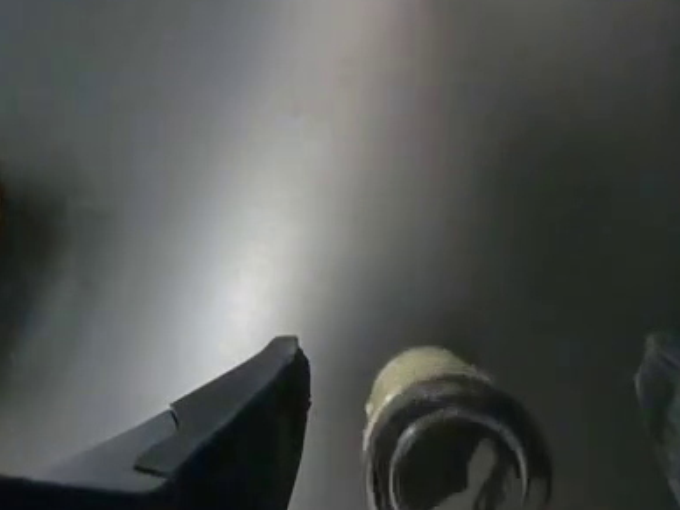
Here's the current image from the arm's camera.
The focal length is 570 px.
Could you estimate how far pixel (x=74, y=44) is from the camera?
262 millimeters
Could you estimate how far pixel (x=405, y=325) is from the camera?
241 millimeters
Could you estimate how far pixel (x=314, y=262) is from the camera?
246 millimeters
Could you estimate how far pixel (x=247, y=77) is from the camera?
256 millimeters
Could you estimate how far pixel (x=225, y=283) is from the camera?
248 millimeters
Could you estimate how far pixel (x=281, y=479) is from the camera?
91 millimeters
